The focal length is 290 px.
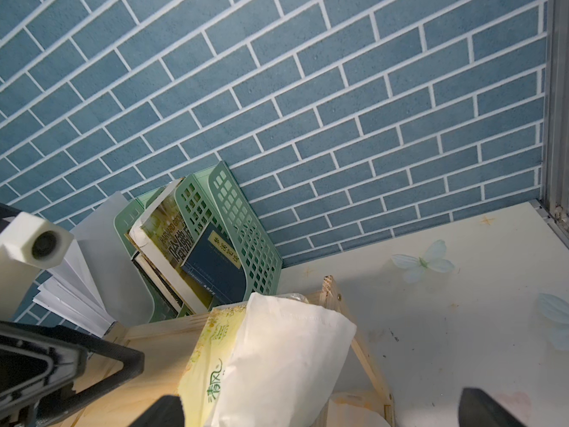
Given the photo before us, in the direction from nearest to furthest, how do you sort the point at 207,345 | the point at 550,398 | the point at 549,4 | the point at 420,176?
the point at 207,345
the point at 550,398
the point at 549,4
the point at 420,176

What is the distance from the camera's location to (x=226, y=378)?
19.3 cm

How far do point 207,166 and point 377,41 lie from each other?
0.381 m

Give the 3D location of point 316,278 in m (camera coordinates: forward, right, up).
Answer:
(0.630, 0.075, -0.137)

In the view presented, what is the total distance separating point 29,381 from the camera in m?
0.162

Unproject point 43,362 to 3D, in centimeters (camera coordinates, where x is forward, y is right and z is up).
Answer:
(17.1, -13.4, -7.9)

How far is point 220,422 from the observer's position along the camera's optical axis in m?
0.170

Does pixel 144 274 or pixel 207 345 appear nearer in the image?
pixel 207 345

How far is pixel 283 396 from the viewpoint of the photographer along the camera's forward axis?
165 millimetres

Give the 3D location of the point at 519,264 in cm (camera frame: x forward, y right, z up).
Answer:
(42.7, 38.2, -7.7)

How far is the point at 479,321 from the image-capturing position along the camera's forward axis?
15.32 inches

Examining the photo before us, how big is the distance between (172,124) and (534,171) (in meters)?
0.691

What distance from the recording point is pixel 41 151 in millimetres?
677

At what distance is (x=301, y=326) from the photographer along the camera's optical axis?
0.654 feet

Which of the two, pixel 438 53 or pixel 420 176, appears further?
pixel 420 176

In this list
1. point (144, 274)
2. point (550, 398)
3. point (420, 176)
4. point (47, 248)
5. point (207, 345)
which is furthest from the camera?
point (144, 274)

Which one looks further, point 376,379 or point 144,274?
point 144,274

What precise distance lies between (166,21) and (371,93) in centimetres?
34.4

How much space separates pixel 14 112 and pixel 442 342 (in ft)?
2.850

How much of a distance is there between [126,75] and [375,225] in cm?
54.5

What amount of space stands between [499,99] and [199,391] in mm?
573

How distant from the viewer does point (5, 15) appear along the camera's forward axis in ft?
1.759

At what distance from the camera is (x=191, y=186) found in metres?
0.612
